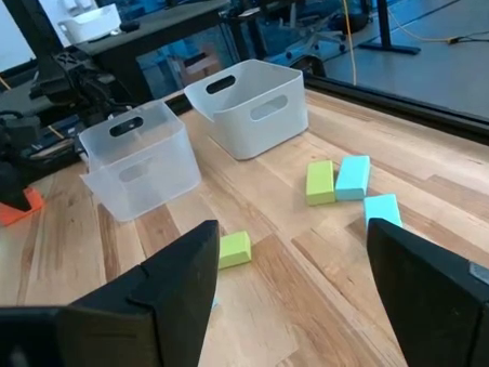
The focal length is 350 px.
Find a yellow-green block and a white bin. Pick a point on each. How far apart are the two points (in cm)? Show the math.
Yellow-green block: at (234, 244), depth ≈ 33.8 cm
White bin: at (143, 165), depth ≈ 42.5 cm
Gap across the image ≈ 14.1 cm
Depth gap = 42.5 - 33.8 = 8.7 cm
Total distance = sqrt(gap across the image^2 + depth gap^2) = sqrt(14.1^2 + 8.7^2) = 16.6 cm
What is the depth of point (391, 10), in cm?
417.1
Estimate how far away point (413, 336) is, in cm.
8.0
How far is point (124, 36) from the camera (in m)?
1.061
